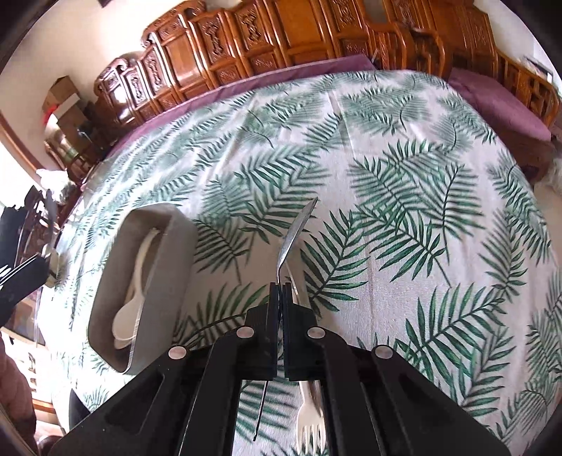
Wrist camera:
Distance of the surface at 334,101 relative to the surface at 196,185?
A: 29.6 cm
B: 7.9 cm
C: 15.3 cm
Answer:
A: 29.6 cm
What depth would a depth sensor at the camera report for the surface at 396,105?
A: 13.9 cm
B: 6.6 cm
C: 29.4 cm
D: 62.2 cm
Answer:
C: 29.4 cm
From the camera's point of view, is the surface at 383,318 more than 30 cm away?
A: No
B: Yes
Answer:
A: No
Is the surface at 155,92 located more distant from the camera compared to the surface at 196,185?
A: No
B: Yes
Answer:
B: Yes
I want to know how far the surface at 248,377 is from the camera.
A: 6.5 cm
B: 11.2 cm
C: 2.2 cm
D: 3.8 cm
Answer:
A: 6.5 cm
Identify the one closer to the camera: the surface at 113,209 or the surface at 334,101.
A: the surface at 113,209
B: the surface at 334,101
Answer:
B: the surface at 334,101
